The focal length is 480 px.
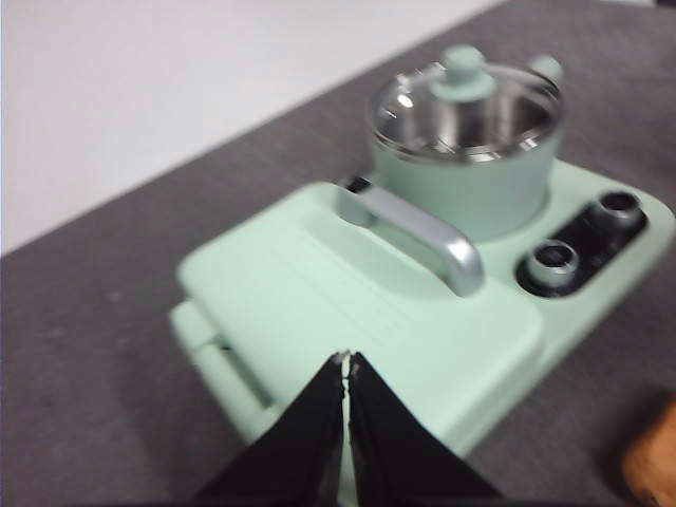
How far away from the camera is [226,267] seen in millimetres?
388

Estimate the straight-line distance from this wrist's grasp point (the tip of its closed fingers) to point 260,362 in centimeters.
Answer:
20.6

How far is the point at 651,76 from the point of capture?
0.658 metres

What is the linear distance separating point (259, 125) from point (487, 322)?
0.557 metres

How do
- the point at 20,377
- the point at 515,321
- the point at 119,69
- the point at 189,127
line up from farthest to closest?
1. the point at 189,127
2. the point at 119,69
3. the point at 20,377
4. the point at 515,321

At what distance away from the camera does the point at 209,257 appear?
1.318ft

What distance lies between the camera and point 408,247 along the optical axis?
0.361 meters

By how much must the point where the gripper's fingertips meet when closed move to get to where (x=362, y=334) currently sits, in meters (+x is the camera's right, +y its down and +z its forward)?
(0.010, 0.023, 0.194)

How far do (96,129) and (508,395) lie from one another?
1.896 feet

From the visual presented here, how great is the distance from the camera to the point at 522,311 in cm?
30.7

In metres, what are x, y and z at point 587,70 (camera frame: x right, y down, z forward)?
(0.350, -0.266, 0.698)

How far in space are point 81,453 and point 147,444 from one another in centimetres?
5.5

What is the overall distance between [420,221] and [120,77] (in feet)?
1.562

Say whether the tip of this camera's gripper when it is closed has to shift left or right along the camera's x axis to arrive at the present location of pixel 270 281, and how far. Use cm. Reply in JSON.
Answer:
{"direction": "left", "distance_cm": 5.9}

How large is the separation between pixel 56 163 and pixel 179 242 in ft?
0.639

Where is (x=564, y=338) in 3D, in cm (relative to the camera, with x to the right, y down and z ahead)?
(14.9, 5.8, 32.8)

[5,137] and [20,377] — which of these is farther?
[5,137]

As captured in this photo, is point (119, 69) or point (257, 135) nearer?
point (119, 69)

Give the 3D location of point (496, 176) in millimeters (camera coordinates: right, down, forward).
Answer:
(111, -57, 353)

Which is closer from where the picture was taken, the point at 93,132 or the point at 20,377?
the point at 20,377

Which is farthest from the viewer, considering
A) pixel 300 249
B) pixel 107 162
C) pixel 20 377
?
pixel 107 162

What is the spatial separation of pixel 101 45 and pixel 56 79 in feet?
0.218

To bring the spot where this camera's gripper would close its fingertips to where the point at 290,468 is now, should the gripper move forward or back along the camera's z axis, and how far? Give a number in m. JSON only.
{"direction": "back", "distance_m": 0.049}

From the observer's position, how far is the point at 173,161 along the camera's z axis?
700 millimetres

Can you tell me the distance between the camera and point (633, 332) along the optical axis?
0.382 m

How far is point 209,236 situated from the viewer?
56.5 centimetres

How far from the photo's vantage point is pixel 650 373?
0.356 m
